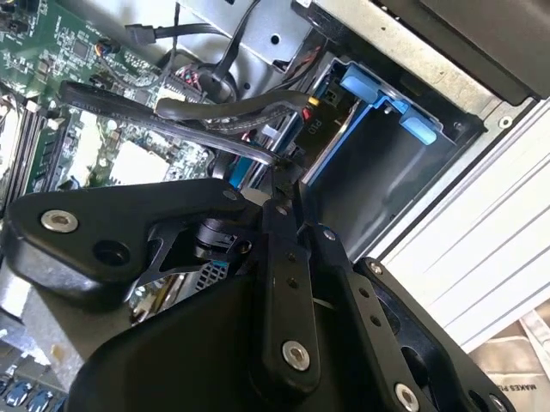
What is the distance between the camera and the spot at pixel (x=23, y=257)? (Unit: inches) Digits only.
2.5
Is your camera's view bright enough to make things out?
Yes, the scene is brightly lit, with some washed-out highlights.
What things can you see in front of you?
Black gripper, green circuit board, cables, blue plastic parts, metal case
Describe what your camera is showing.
A black gripper reaches into an open computer case with a green circuit board, black cables and a bay with blue plastic parts.
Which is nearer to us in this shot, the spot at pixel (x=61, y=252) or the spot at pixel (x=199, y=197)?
spot at pixel (x=61, y=252)
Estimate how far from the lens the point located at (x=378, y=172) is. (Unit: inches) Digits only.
8.5
